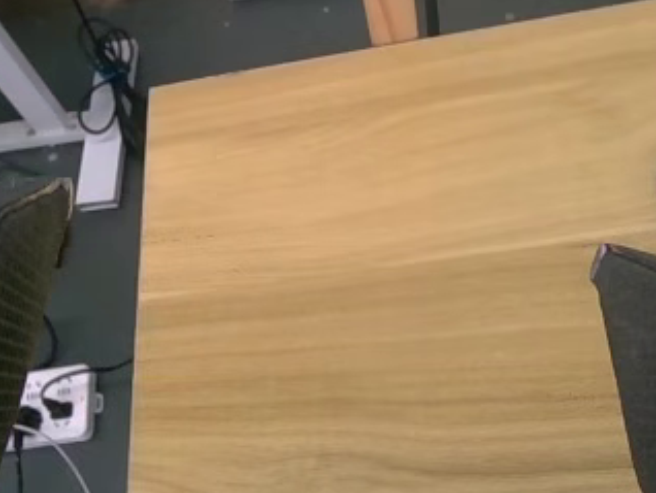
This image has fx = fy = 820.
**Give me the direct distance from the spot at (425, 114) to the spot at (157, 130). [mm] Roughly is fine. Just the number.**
120

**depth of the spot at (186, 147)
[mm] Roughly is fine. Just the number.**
350

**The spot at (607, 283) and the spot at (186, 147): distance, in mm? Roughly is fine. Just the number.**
268

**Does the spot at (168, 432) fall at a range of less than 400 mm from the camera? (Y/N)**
Y.

